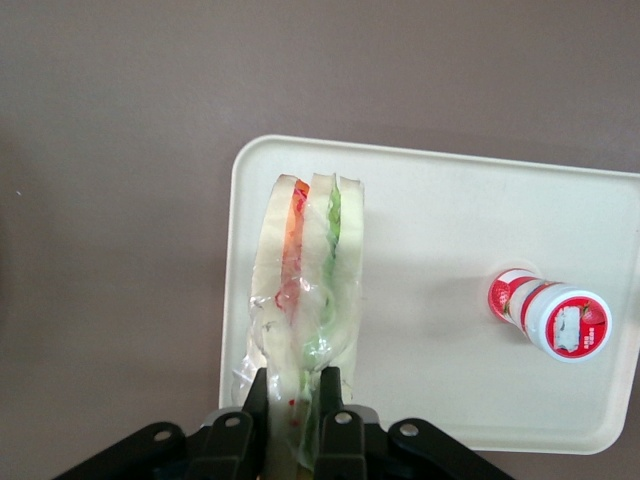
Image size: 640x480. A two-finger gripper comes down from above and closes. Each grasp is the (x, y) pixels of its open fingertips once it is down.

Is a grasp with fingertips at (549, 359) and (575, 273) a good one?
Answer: Yes

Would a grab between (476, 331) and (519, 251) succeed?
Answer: No

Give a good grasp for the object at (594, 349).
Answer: [[526, 355], [572, 271]]

